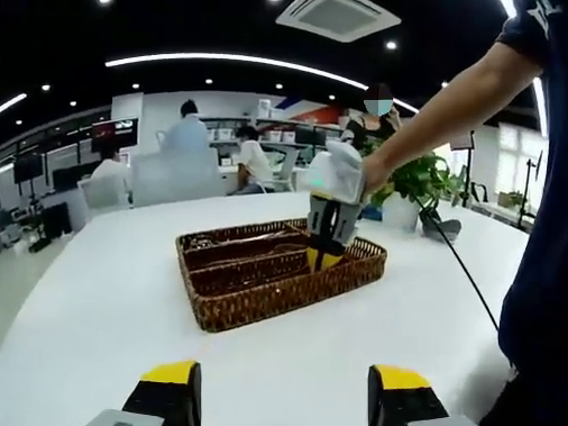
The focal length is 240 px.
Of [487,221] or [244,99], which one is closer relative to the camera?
[487,221]

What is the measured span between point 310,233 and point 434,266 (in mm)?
335

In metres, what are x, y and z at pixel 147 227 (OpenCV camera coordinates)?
(-0.439, 0.033, 0.674)

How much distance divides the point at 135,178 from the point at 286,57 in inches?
141.68

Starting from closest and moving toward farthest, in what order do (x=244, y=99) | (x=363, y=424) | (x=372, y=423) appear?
1. (x=372, y=423)
2. (x=363, y=424)
3. (x=244, y=99)

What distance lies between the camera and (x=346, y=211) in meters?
0.335

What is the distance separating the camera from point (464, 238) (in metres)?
0.677

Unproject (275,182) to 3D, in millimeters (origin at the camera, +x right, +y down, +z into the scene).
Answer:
(-87, -317, 2466)

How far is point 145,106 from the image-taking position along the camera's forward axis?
13.517 ft

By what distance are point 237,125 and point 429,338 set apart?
5.190 meters

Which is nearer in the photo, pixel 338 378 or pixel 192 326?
pixel 338 378

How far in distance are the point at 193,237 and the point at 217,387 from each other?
0.331m

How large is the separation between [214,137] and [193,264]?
4.657 m

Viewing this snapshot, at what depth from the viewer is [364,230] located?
69.2 cm

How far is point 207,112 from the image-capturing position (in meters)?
4.647

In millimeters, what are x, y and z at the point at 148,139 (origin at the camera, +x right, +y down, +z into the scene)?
(-2834, -1652, 4296)

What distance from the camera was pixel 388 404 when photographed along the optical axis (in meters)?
0.062

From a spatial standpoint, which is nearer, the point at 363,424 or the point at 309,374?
the point at 363,424

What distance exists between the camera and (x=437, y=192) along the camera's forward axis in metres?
0.627

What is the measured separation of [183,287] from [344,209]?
28.9 cm

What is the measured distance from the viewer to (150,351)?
0.216 metres

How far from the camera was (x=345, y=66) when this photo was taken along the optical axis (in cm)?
360.0

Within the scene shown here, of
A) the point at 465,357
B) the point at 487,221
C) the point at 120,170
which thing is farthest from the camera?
the point at 120,170
